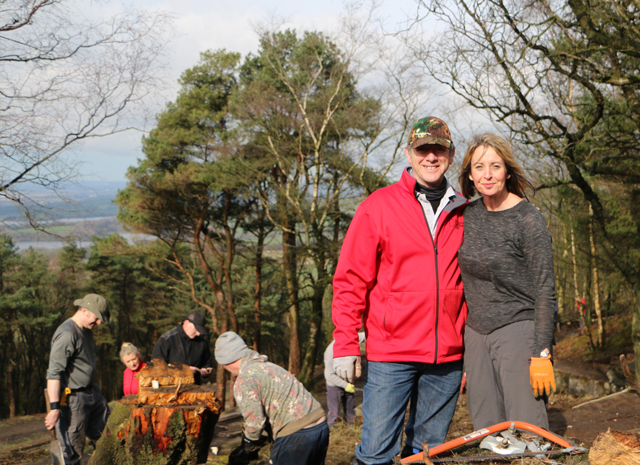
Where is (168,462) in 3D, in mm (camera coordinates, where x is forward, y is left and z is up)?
(3961, 1322, -2012)

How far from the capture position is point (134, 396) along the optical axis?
4.20 m

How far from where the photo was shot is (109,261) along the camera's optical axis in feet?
83.2

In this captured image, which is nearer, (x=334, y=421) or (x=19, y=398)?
(x=334, y=421)

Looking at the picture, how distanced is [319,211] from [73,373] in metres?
10.2

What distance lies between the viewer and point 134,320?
87.8 ft

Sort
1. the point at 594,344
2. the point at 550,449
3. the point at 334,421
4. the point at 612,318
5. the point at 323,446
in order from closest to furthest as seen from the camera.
the point at 550,449 < the point at 323,446 < the point at 334,421 < the point at 594,344 < the point at 612,318

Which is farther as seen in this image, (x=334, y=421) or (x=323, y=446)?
(x=334, y=421)

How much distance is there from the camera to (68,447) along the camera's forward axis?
433 centimetres

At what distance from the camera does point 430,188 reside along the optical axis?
2.32 m

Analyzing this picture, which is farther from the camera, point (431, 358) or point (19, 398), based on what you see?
point (19, 398)

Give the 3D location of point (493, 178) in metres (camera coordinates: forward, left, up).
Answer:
(2.24, -0.85, 0.27)

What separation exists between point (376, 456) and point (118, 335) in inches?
1086

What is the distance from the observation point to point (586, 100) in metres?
8.13

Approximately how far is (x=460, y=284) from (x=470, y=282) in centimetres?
7

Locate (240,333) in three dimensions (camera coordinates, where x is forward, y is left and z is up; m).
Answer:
(18.05, 3.16, -4.03)

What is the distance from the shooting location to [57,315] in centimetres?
2217

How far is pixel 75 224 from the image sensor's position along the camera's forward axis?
6.25m

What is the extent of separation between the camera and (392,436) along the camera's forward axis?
86.0 inches

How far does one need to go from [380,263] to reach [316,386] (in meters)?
16.2

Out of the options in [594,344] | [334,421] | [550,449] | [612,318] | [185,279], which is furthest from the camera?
[185,279]

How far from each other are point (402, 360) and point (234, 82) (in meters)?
18.0

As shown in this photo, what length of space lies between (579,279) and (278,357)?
20976 mm
